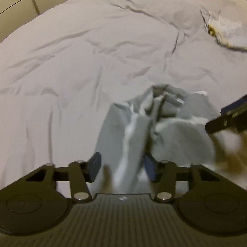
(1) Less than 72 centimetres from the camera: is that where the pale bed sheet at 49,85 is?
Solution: yep
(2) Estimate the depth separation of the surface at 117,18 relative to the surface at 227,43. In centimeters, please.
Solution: 10.1
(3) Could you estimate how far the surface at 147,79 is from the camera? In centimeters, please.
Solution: 34.0
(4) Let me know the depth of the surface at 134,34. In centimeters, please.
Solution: 43.6
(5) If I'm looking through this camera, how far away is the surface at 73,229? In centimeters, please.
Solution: 4.0
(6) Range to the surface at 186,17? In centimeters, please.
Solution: 45.1
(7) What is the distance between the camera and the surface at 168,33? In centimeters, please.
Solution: 43.7
